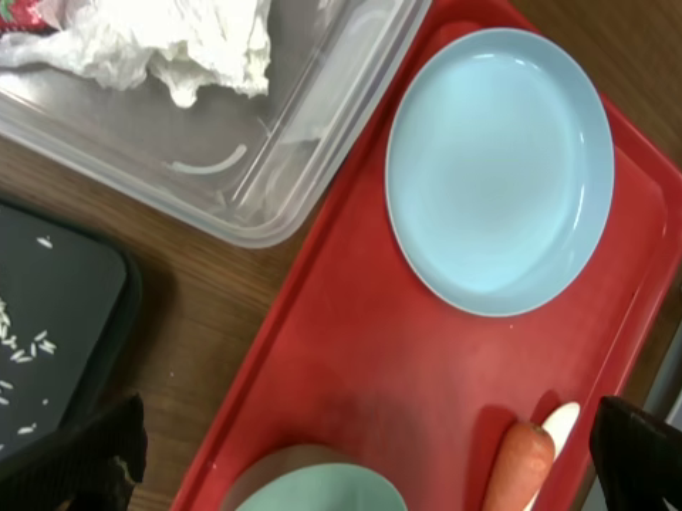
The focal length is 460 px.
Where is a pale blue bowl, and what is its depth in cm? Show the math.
Position in the image: (502, 148)
Endpoints: (499, 29), (499, 315)
Apparent size = 315 - 29 = 286 px
Actual size ~ 18.8 cm
Distance from the camera = focal length * actual size / apparent size = 460 * 18.8 / 286 = 30.2 cm
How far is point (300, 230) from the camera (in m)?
0.271
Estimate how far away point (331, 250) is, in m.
0.279
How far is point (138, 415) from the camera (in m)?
0.094
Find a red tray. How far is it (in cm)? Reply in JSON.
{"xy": [385, 376], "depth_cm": 30.5}
